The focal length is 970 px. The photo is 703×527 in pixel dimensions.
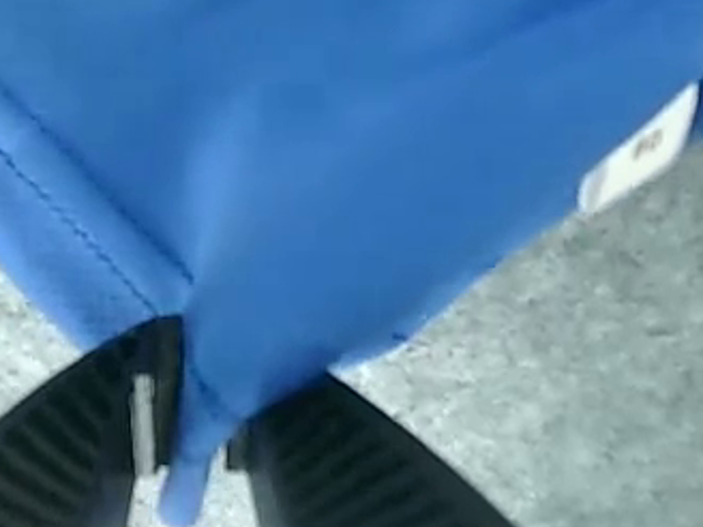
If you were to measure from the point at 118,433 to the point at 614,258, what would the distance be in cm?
10.4

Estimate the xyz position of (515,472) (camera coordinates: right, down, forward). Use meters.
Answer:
(0.033, 0.043, 0.208)

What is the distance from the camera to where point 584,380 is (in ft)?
0.647

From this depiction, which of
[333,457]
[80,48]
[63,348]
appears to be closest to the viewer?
[333,457]

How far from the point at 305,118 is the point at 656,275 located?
8.0 cm

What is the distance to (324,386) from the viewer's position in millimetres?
120

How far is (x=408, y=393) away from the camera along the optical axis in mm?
191

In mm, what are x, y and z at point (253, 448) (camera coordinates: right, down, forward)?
(-12, 22, 116)

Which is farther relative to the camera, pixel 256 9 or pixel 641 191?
pixel 641 191

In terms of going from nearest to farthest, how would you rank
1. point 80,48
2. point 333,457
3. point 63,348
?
point 333,457 < point 80,48 < point 63,348

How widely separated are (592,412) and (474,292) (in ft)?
0.137

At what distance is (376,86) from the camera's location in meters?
0.141

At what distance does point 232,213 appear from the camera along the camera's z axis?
14.4 cm

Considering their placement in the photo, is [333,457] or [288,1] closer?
[333,457]

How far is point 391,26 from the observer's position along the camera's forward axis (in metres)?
0.139

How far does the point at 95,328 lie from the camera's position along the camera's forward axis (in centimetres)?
15.1

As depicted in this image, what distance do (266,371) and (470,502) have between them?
1.29 inches

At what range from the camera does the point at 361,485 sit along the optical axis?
0.102m

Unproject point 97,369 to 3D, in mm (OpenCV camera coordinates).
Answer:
(-31, 13, 117)

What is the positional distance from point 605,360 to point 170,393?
0.103 m

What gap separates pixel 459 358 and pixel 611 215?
0.039 m

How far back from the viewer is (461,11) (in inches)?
5.45

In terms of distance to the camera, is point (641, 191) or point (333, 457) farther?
point (641, 191)
